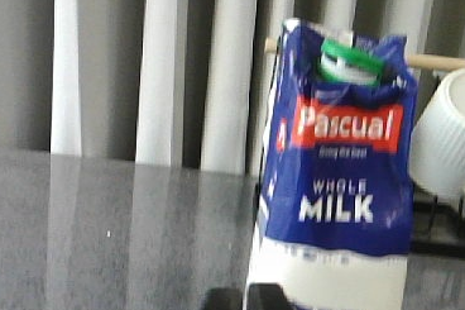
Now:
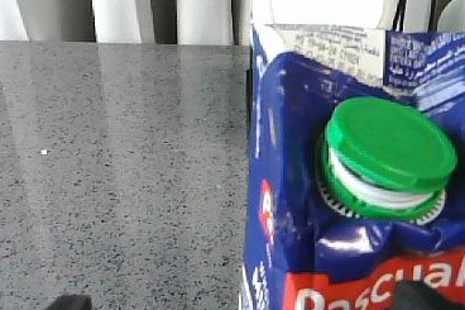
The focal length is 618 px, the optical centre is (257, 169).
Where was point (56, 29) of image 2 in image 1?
[105, 148]
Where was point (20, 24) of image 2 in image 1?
[78, 141]
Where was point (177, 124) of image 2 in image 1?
[198, 211]
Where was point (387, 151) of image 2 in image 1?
[350, 51]
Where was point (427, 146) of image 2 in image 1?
[371, 58]
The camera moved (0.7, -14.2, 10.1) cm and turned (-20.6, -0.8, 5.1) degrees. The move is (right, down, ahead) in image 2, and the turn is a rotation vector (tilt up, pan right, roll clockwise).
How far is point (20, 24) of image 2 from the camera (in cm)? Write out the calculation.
In image 1: (78, 141)
Lens distortion: small
Without the rotation = (78, 141) rotated by (20.6, 0.8, -5.1) degrees = (61, -77)
Parallax in y = -77 − 24 = -101 px
Pixels from centre = -77 − 169 = -246 px
Depth = (focal length × move down − pixels from centre × move ahead) ÷ parallax = (618 × (-14.2) − (-246) × 10.1) ÷ (-101) = (-8775.6 − (-2484.6)) ÷ (-101) = -6291 ÷ (-101) = 62.3 cm
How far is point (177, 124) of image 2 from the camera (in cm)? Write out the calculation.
In image 1: (198, 211)
Lens distortion: small
Without the rotation = (198, 211) rotated by (20.6, 0.8, -5.1) degrees = (198, -11)
Parallax in y = -11 − 124 = -135 px
Pixels from centre = -11 − 169 = -180 px
Depth = (focal length × move down − pixels from centre × move ahead) ÷ parallax = (618 × (-14.2) − (-180) × 10.1) ÷ (-135) = (-8775.6 − (-1818)) ÷ (-135) = -6957.6 ÷ (-135) = 51.5 cm
